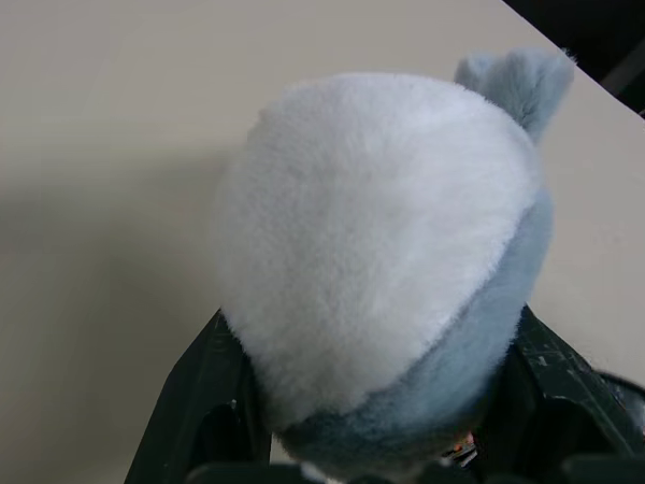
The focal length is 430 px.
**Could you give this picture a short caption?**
Soft toy in a robot's grip

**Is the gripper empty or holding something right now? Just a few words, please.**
Holding something

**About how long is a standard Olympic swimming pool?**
An Olympic swimming pool is 50 meters long.

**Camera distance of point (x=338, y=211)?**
About 2.5in

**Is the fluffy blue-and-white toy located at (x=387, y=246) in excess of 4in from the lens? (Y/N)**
N

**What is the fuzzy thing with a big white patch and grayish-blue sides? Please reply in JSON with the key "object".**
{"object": "plush toy"}

